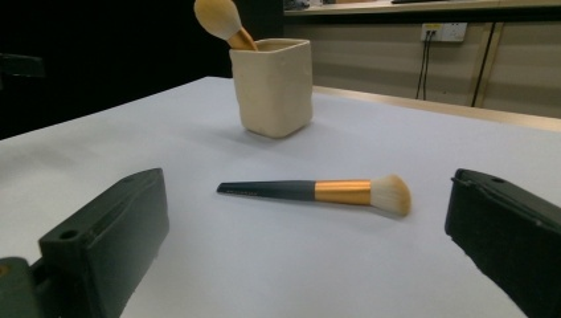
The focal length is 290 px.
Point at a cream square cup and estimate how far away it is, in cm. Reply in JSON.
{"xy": [271, 69], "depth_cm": 31.8}
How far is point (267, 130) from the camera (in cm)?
36.3
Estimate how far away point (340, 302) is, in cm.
17.1
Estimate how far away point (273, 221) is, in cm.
23.9
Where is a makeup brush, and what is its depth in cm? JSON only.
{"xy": [217, 15], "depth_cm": 31.2}
